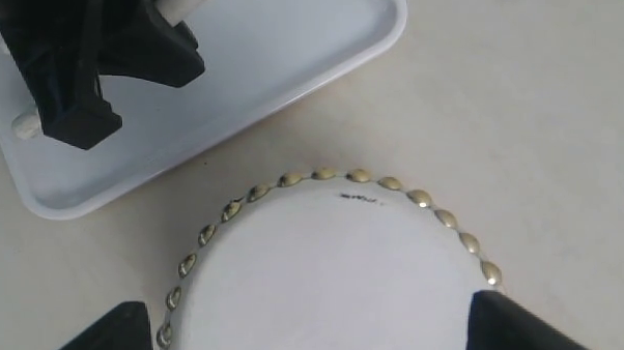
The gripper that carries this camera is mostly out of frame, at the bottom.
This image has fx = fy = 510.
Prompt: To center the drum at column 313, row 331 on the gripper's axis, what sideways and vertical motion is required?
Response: Right: 0.003 m, then down: 0.028 m.

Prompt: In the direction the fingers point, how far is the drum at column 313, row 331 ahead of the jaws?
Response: Approx. 0.041 m.

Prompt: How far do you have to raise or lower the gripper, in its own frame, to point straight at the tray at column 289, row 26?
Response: Up: 0.058 m.

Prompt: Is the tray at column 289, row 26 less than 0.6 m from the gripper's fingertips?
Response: yes

